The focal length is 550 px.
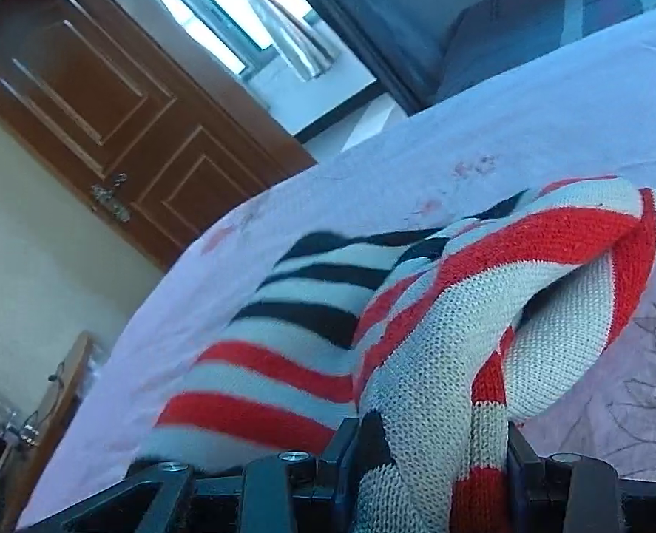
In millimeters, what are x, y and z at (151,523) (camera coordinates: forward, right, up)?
(70, -26, -36)

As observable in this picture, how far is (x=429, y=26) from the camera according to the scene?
1.776 metres

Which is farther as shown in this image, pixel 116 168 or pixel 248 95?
pixel 248 95

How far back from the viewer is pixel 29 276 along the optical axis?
72.85 inches

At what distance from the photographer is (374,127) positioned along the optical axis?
3289mm

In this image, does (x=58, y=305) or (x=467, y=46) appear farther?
(x=58, y=305)

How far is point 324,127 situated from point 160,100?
6.038 ft

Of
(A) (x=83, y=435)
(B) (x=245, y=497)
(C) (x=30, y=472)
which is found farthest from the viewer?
(C) (x=30, y=472)

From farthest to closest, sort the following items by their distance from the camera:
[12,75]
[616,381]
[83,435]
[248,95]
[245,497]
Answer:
[248,95]
[12,75]
[83,435]
[616,381]
[245,497]

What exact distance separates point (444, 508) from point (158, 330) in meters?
0.552

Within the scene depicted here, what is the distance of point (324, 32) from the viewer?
137.26 inches

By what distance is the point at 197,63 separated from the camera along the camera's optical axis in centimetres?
238.1

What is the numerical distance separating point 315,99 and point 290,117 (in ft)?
0.868

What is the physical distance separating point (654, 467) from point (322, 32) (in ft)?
12.255

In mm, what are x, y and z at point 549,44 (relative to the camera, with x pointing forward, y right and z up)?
(1098, 476, 510)

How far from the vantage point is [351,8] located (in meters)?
1.697

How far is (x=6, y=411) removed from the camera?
161.3cm

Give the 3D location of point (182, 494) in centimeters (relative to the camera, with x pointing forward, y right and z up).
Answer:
(8.0, -2.4, -3.5)

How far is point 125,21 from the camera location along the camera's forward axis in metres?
2.173

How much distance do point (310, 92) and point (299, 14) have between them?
1.882ft

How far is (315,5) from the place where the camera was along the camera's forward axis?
5.924 ft

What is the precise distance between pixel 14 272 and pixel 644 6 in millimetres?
2094

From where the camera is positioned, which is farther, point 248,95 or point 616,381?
point 248,95
